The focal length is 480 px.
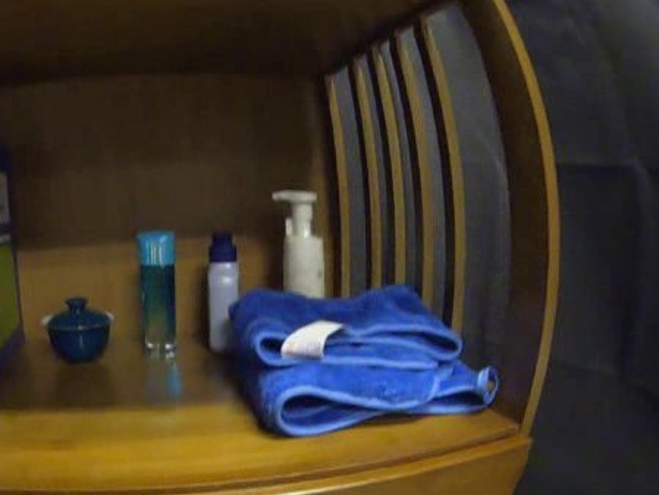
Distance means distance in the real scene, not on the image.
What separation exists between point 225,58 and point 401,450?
18.81 inches

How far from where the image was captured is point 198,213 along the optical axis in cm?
55.6

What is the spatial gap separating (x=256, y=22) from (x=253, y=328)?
0.324 metres

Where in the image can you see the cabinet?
(496, 207)

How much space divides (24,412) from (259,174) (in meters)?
0.413

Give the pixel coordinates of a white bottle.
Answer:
(222,293)

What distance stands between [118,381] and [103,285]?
0.629ft

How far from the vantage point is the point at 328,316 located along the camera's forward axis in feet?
1.192

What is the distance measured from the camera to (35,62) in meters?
0.409

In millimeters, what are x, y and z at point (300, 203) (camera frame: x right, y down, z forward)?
(-29, -52, 505)

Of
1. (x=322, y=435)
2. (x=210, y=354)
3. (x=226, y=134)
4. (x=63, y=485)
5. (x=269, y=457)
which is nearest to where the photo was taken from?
(x=63, y=485)

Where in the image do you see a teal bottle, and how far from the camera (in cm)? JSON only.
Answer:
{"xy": [157, 290], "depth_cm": 44.5}

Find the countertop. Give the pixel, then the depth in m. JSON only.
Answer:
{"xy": [49, 436], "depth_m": 0.246}

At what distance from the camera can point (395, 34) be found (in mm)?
441

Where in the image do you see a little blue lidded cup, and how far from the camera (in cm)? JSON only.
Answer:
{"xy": [78, 331], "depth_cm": 38.9}

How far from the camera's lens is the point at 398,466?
0.259m

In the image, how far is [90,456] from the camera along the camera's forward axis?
0.231 metres

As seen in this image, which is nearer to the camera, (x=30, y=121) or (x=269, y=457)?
(x=269, y=457)

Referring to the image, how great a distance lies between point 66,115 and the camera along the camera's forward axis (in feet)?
1.618

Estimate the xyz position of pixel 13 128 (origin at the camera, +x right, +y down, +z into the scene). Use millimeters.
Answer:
(-352, -179, 467)

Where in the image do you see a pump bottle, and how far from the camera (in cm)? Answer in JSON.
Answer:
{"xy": [300, 240], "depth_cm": 51.0}

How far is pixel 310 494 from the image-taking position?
0.225 metres

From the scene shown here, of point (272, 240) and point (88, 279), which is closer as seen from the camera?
point (88, 279)
